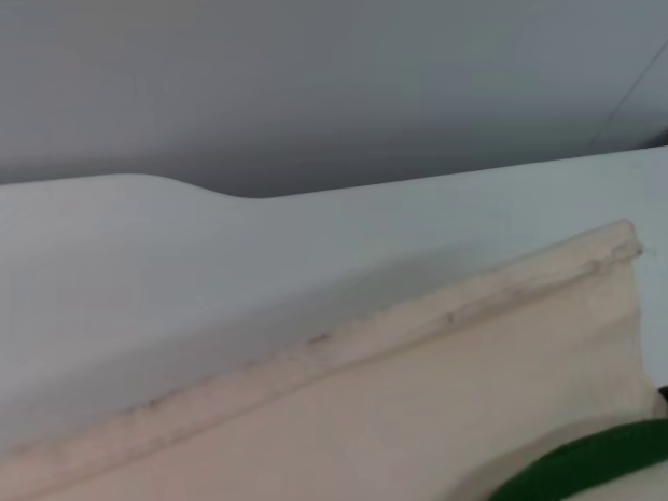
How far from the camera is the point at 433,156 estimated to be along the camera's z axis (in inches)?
15.99

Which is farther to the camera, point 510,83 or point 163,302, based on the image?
point 510,83

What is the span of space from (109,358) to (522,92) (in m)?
0.271

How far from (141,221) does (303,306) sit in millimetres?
83

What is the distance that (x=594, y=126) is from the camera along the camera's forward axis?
444 millimetres

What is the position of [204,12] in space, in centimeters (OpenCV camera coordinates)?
(-5.3, -9.7, 26.8)

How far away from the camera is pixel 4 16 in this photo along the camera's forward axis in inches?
9.35

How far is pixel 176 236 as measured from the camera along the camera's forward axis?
0.982 ft

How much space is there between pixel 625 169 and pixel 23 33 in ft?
1.149

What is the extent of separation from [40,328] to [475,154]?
279 mm

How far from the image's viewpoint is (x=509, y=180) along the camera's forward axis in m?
0.384

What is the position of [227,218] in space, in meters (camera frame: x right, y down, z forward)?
(-0.051, -0.015, 0.312)

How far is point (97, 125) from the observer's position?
29.3cm

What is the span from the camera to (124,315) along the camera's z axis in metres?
0.270

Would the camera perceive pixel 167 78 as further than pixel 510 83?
No

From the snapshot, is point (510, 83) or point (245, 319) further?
point (510, 83)

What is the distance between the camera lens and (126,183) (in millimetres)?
302

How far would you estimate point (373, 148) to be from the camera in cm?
37.8

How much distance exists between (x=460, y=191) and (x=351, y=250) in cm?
8.3

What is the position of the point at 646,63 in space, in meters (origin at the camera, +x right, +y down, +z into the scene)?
(0.189, -0.114, 0.405)
